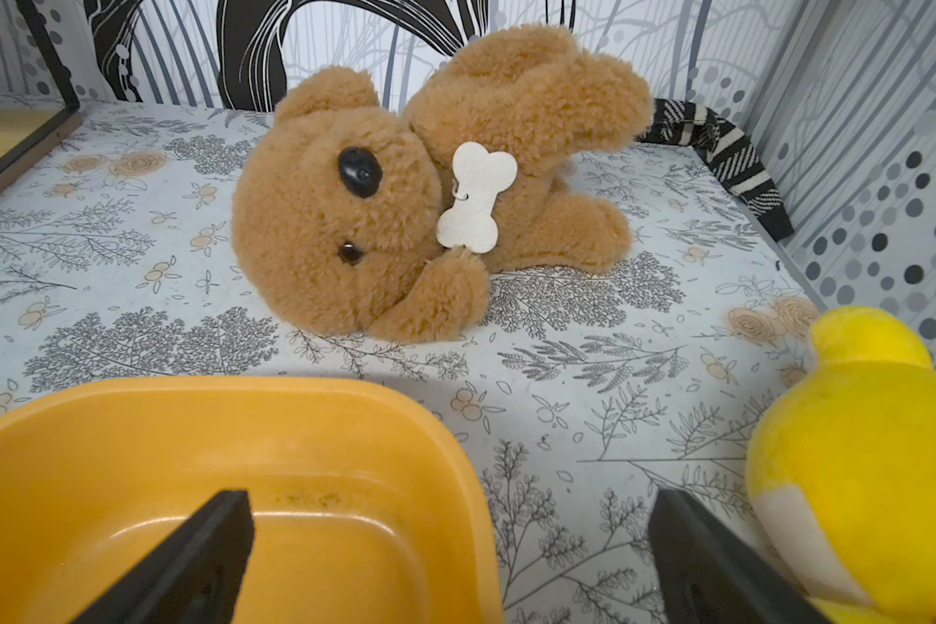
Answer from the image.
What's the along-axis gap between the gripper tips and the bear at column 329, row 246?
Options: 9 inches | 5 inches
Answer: 5 inches
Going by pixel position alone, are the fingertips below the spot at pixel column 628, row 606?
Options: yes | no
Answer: no
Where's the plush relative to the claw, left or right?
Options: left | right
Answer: right
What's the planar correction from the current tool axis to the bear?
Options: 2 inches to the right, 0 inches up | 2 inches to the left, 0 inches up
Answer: 2 inches to the left, 0 inches up
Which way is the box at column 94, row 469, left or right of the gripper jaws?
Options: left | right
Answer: left
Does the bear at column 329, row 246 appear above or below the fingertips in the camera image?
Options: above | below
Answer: above
